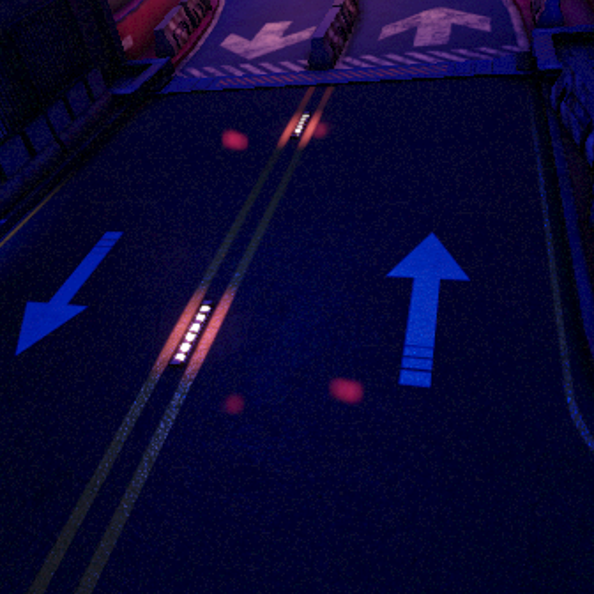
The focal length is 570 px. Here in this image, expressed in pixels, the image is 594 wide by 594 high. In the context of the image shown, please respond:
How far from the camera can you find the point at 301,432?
651 centimetres

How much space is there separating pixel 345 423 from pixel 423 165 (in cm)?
562

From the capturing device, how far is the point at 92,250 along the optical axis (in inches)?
387

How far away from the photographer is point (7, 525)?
6.21 m

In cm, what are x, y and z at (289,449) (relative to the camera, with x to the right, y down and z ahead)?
(-9, 164, 637)

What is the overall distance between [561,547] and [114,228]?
8.32 metres

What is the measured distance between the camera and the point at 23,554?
5953 millimetres

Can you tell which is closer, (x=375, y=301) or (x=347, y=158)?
(x=375, y=301)

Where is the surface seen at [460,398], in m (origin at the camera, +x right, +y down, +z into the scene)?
(1.82, 1.10, 6.52)

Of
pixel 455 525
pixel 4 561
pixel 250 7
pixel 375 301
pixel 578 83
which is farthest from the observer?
pixel 250 7

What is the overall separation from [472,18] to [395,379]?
13.0 metres

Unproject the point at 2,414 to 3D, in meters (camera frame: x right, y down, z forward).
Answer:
(-3.80, 1.48, 7.37)

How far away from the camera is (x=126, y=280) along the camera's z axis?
905 cm

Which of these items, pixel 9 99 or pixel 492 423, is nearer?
pixel 492 423

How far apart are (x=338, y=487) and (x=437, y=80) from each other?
10191 mm

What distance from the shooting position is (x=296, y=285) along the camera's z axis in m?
8.33

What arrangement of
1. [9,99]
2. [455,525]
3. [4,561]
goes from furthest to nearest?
[9,99] > [4,561] > [455,525]

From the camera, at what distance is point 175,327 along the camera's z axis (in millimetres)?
8060

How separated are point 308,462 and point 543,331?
328 centimetres

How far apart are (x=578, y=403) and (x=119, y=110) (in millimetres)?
12378

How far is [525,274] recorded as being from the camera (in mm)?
7776

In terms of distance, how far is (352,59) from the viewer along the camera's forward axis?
14681 mm

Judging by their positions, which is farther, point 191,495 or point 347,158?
point 347,158
